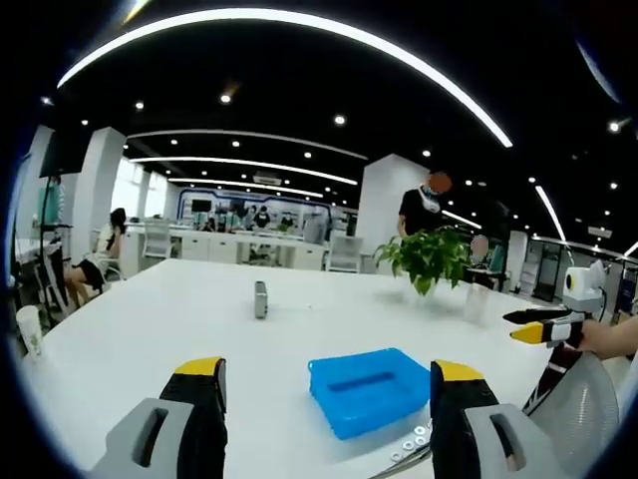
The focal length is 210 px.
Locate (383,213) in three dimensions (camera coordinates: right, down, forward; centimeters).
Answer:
(83.9, -75.3, 327.4)

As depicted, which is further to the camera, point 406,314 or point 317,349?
point 406,314

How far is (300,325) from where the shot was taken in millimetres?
501

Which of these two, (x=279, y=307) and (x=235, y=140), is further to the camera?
(x=235, y=140)

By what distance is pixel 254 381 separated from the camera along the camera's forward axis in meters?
0.269

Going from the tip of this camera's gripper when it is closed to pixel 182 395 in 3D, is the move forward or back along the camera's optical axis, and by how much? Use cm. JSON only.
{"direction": "back", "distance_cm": 5.8}

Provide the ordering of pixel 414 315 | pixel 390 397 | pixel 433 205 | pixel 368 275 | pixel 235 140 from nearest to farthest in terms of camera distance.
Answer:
pixel 390 397 → pixel 414 315 → pixel 368 275 → pixel 433 205 → pixel 235 140

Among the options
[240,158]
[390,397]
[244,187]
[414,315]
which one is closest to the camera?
[390,397]

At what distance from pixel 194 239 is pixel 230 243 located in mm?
499

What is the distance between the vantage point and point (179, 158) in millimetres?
3682

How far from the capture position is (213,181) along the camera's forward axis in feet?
16.988

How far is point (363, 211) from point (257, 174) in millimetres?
3226

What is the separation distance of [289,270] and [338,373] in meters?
0.852

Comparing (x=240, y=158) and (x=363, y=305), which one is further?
(x=240, y=158)

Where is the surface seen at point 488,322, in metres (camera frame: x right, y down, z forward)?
(0.613, 0.245, 0.625)

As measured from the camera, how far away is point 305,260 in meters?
2.903

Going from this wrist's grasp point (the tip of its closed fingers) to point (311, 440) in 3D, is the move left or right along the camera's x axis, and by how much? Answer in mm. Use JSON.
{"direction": "left", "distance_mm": 27}

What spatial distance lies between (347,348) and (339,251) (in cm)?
280.6

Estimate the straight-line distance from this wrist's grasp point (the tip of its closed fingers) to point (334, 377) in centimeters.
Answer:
21.1

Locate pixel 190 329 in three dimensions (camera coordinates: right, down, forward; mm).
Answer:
(-299, 149, 359)

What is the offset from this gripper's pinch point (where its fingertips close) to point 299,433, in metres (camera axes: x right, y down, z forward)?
(-0.042, 0.150, 0.072)

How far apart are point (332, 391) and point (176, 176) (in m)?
7.294

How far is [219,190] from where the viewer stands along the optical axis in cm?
521.9

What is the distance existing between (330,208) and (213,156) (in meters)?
3.365

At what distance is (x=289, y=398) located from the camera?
0.250 m

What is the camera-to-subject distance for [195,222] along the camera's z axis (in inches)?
186.17

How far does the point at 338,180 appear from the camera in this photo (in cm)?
523.5
